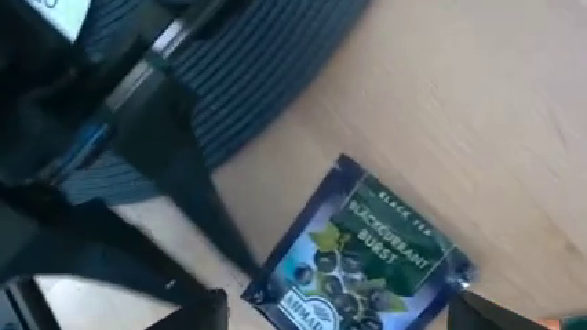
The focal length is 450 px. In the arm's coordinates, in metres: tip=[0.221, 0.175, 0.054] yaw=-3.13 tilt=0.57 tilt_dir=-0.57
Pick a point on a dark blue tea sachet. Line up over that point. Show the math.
Dark blue tea sachet: at (357, 274)
Where the gripper would land: (403, 280)
Gap right in the picture: about -0.017 m
Gap up in the picture: about 0.001 m
Picture right, in the arm's axes = (cos(yaw), sin(yaw)) = (cos(-3.13), sin(-3.13)) = (-1.000, -0.012)
Picture up, in the arm's axes = (-sin(yaw), cos(yaw)) = (0.012, -1.000)
Move = gap right * picture right + gap up * picture up = -0.017 * (-1.000, -0.012) + 0.001 * (0.012, -1.000) = (0.017, -0.001) m
Target = tip + move = (0.221, 0.175) + (0.017, -0.001) = (0.238, 0.174) m
Distance to move = sqrt(0.017^2 + (-0.001)^2) = 0.017 m
Already lined up (within 0.02 m)? 0.017 < 0.02, so yes
